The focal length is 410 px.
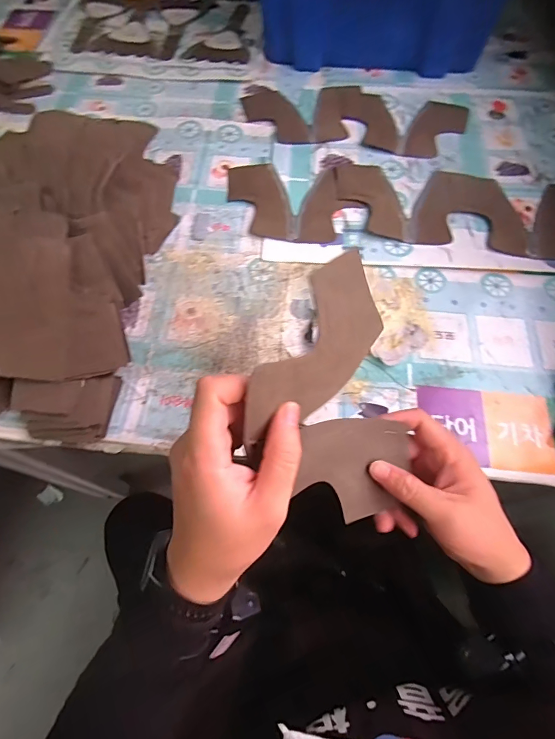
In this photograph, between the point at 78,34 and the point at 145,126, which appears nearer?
the point at 145,126

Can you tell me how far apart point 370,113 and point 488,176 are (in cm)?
21.1

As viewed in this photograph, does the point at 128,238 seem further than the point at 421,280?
No

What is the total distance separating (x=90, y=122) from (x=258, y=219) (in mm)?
222

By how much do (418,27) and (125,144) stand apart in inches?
19.99

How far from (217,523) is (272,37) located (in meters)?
0.81

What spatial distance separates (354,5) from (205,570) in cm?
77.8

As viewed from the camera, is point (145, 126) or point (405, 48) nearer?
point (145, 126)

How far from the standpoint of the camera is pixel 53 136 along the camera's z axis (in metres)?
0.44

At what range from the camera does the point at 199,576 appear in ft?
0.81

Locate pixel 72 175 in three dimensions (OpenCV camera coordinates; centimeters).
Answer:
(-21.4, -20.3, 42.5)

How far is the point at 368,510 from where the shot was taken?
32.7 centimetres

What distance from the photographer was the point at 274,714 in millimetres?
458

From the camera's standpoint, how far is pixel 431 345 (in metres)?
0.47

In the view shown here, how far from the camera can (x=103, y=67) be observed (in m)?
0.71

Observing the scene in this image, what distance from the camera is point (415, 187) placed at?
0.57 metres

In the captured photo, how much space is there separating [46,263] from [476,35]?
2.399 feet

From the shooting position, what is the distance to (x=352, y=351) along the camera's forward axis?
297 millimetres

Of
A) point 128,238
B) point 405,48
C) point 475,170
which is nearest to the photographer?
point 128,238

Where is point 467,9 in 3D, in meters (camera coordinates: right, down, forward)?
(0.282, -0.534, 0.601)

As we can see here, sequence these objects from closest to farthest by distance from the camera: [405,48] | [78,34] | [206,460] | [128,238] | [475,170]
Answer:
[206,460], [128,238], [475,170], [405,48], [78,34]

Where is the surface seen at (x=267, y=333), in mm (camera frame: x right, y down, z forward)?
(-12, -42, 482)

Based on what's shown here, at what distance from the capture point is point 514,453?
0.41 metres
